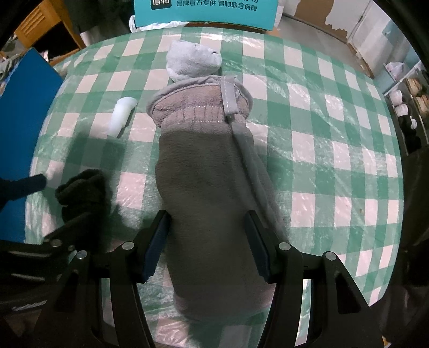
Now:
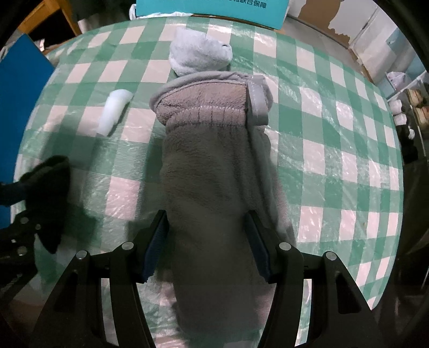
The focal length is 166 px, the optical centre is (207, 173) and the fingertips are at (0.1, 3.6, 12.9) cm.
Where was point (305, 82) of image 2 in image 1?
[293, 79]
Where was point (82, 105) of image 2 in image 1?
[93, 112]
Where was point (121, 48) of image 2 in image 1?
[124, 60]
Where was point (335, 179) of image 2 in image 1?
[326, 167]
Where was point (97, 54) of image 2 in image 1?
[103, 65]
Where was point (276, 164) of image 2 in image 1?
[265, 155]
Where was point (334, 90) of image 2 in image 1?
[322, 83]
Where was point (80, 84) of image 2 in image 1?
[89, 94]
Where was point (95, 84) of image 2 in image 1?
[103, 93]
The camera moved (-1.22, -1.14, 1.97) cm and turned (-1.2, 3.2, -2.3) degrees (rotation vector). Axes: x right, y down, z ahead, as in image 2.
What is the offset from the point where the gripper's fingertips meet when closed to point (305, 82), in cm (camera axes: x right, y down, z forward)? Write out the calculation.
Same point in image 1: (293, 79)
Lens distortion: too large to triangulate
Depth by eye ~ 15.5 cm
Right of the camera ~ 12.1 cm
Down from the camera ~ -11.1 cm
From the fingertips = (right, down, depth) - fingertips = (12.1, -11.1, 15.5) - (0.1, 3.6, 12.9) = (12.0, -14.7, 2.6) cm
Between the fingers? no
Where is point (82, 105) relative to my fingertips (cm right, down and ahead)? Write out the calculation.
Same point in image 1: (93, 112)
Lens distortion: too large to triangulate
Depth by eye ~ 13.6 cm
Right of the camera ~ -14.2 cm
Down from the camera ~ -7.7 cm
From the fingertips = (right, down, depth) - fingertips = (-14.2, -7.7, 13.6) - (0.1, 3.6, 12.9) = (-14.3, -11.3, 0.7) cm
Between the fingers? no
